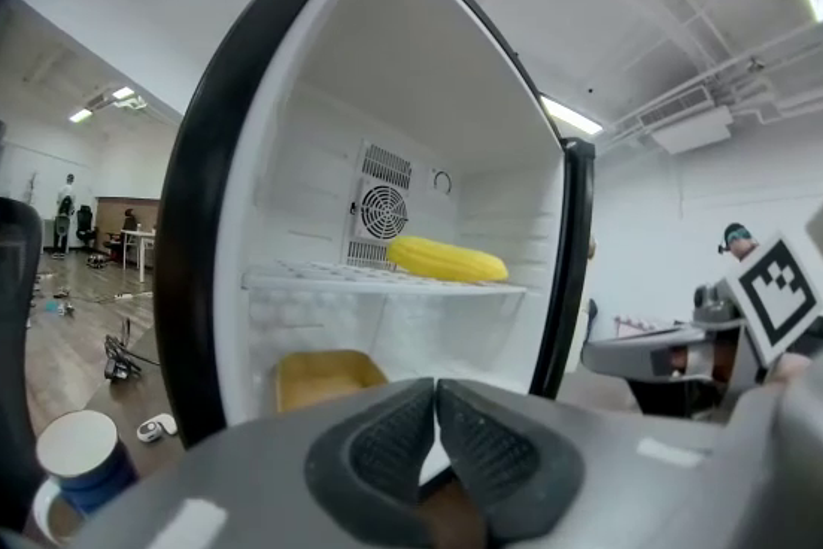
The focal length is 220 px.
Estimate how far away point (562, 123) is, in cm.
216.3
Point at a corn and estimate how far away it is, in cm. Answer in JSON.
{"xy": [446, 261], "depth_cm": 26.9}
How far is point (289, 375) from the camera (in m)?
0.227
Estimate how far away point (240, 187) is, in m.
0.061
